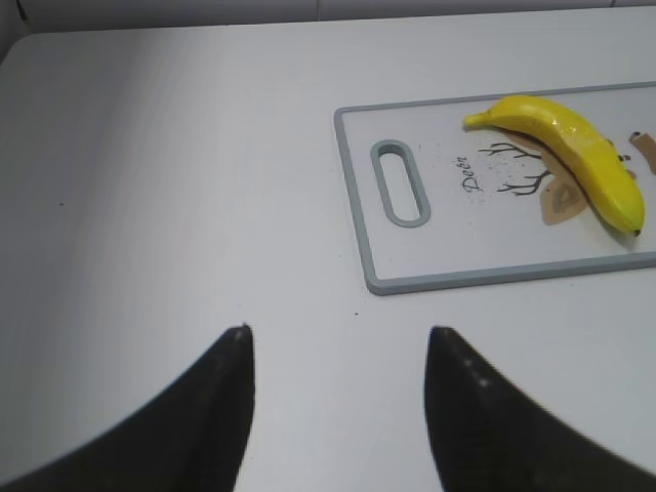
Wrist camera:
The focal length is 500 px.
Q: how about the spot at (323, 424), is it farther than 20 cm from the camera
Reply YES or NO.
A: YES.
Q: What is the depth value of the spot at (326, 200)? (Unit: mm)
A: 449
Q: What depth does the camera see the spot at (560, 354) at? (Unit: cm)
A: 35.6
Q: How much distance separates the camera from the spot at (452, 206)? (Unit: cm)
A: 43.6
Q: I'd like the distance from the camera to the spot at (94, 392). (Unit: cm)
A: 34.0
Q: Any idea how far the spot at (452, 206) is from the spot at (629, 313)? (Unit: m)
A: 0.154
